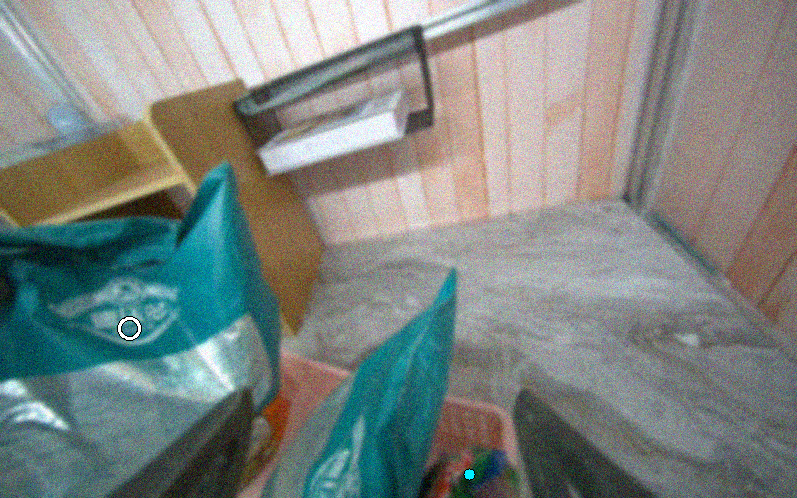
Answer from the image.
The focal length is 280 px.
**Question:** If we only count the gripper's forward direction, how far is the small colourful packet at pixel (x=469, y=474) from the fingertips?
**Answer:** 3.0 cm.

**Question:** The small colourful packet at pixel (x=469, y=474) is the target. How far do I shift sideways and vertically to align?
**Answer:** 5.1 cm to the right; 10.1 cm down.

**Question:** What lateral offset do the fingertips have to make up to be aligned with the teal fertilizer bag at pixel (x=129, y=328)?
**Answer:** 16.5 cm to the left.

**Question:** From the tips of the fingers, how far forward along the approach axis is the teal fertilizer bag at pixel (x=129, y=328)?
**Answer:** 7.5 cm.

